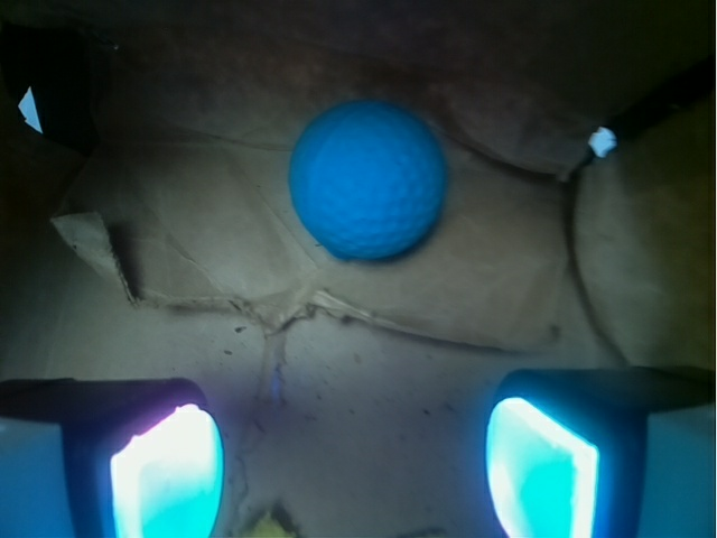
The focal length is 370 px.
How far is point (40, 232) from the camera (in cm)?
11.9
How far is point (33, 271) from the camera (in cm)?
11.8
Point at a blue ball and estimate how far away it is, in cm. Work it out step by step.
Position in the image: (366, 176)
Endpoints: (359, 102), (376, 258)
Apparent span = √((376 - 359)² + (258 - 102)²) = 157 px
Real span ≈ 4.1 cm
Depth = focal length · real span / apparent span = 370 · 4.1 / 157 = 9.7 cm
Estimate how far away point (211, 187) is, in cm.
12.0
